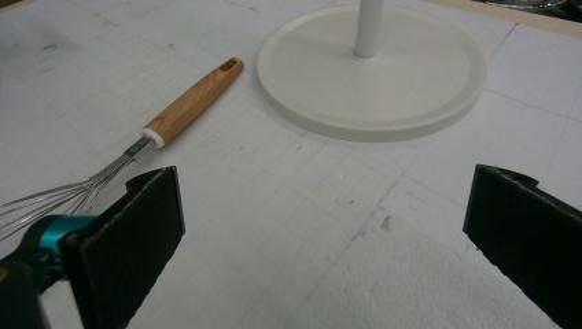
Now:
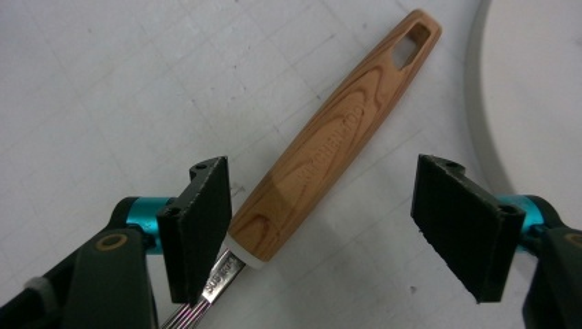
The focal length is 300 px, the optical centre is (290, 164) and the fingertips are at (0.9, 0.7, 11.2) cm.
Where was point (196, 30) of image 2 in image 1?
[133, 83]
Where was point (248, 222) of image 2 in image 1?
[154, 121]
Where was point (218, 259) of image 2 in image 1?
[137, 138]
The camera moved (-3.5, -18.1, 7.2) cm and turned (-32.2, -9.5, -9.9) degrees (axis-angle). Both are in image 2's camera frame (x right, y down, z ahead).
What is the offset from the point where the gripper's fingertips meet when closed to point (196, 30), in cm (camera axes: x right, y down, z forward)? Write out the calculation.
In image 1: (133, 83)
Lens distortion: small
Corrected for the turn = (133, 83) rotated by (32.2, 9.5, 9.9) degrees = (179, -177)
Parallax in y = -177 − 30 = -207 px
Pixels from centre = -177 − 164 = -341 px
Depth = (focal length × move down − pixels from centre × move ahead) / parallax = (300 × (-18.1) − (-341) × 7.2) / (-207) = (-5430 − (-2455.2)) / (-207) = -2974.8 / (-207) = 14.4 cm
Right of the camera = (x − centre x) × depth / focal length = (196 − 290) × 14.4 / 300 = -4.5 cm
Down from the camera = (y − centre y) × depth / focal length = (30 − 164) × 14.4 / 300 = -6.4 cm
Offset = (right, down, depth) − fingertips = (-4.5, -6.4, 14.4) − (0.9, 0.7, 11.2) = (-5.4, -7.1, 3.2) cm
Would closing now pinch that exact spot? no
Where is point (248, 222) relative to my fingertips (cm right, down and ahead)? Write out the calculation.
In image 1: (154, 121)
Lens distortion: small
Corrected for the turn = (154, 121) rotated by (32.2, 9.5, 9.9) degrees = (208, -107)
Parallax in y = -107 − 222 = -329 px
Pixels from centre = -107 − 164 = -271 px
Depth = (focal length × move down − pixels from centre × move ahead) / parallax = (300 × (-18.1) − (-271) × 7.2) / (-329) = (-5430 − (-1951.2)) / (-329) = -3478.8 / (-329) = 10.6 cm
Right of the camera = (x − centre x) × depth / focal length = (248 − 290) × 10.6 / 300 = -1.5 cm
Down from the camera = (y − centre y) × depth / focal length = (222 − 164) × 10.6 / 300 = 2.0 cm
Offset = (right, down, depth) − fingertips = (-1.5, 2.0, 10.6) − (0.9, 0.7, 11.2) = (-2.4, 1.3, -0.6) cm
Would closing now pinch that exact spot? maybe
